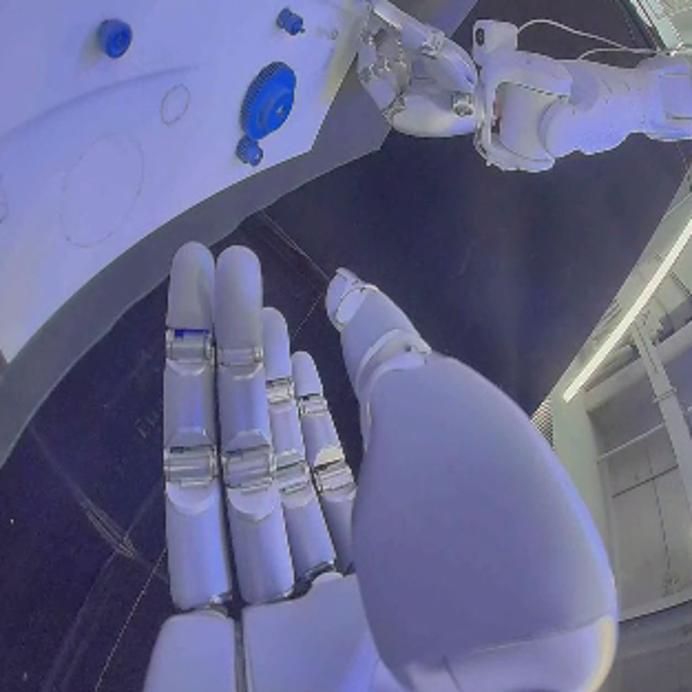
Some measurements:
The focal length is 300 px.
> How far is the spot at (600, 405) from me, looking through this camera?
89.6 in
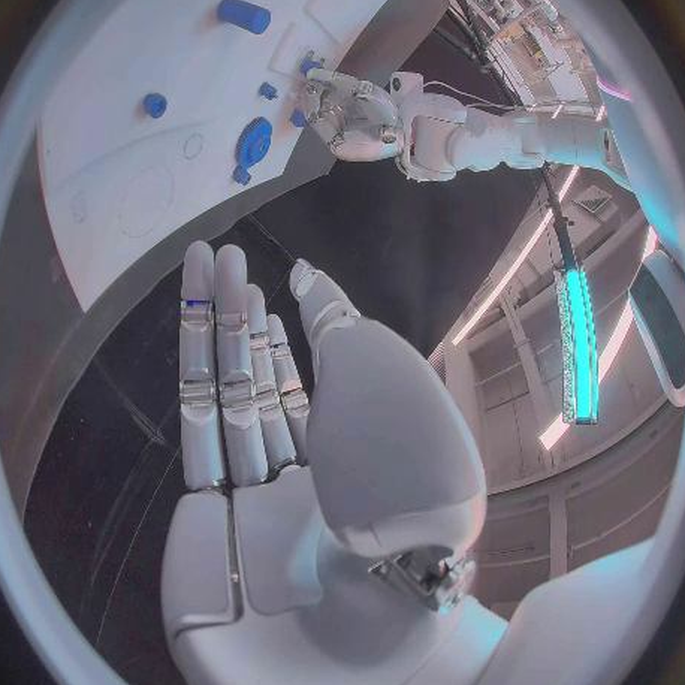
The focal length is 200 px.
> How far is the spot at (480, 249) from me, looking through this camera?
42.6 in
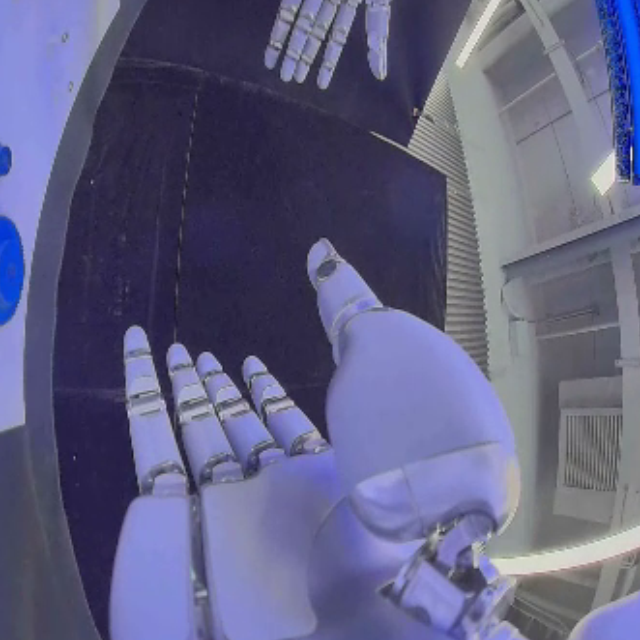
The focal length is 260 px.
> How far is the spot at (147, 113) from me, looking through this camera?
21.9 in
